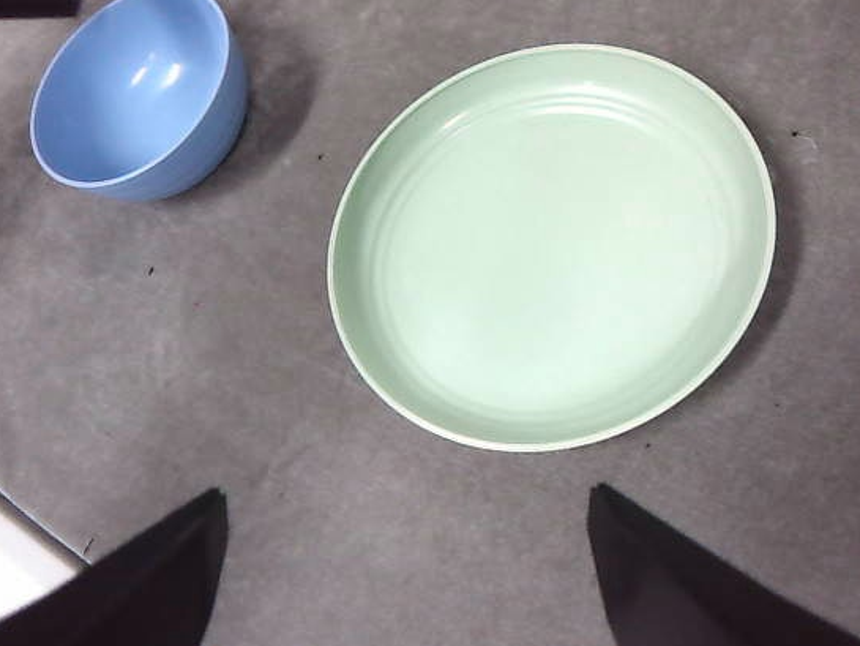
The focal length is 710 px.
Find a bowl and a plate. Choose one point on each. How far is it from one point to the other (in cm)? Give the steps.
Bowl: at (134, 90), depth ≈ 46.1 cm
Plate: at (554, 247), depth ≈ 34.4 cm
Gap in the image plane ≈ 27.2 cm
Depth gap = 46.1 - 34.4 = 11.7 cm
Straight-line distance = √(gap in the image plane² + depth gap²) = √(27.2² + 11.7²) = 29.6 cm
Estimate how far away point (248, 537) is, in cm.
35.1
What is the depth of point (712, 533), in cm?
28.5
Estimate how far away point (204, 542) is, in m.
0.11
